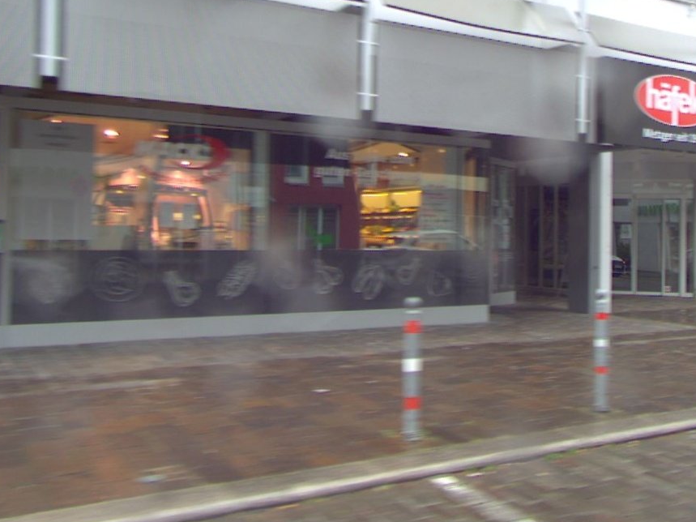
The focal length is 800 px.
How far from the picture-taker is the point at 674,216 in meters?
17.7

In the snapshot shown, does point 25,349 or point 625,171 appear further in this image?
point 625,171

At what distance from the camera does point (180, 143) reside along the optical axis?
9.52 meters

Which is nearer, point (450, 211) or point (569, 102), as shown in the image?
point (569, 102)

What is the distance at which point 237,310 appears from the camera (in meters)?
9.88

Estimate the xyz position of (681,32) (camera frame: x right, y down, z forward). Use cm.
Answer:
(452, -298, 1060)

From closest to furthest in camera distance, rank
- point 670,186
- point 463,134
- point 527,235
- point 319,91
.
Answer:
point 319,91, point 463,134, point 670,186, point 527,235

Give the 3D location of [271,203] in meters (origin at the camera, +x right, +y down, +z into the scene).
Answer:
(-0.99, -0.72, 10.31)

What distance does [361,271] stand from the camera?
10778mm

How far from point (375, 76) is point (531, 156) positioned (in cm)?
1030

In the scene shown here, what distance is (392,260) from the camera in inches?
432

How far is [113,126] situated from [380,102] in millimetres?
6304

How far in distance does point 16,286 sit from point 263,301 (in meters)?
2.91

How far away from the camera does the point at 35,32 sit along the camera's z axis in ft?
21.3

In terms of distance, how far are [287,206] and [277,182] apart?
12.7 inches

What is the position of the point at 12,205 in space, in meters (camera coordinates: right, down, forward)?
(-3.60, -0.58, 8.61)

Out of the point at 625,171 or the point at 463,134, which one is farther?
the point at 625,171

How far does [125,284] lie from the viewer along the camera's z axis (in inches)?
363

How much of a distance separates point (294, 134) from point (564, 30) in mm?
3575

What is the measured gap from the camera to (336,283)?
34.6ft

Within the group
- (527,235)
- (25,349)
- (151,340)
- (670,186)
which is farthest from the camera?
(527,235)

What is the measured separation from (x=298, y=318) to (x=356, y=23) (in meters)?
3.90

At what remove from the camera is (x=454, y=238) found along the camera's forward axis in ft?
38.2
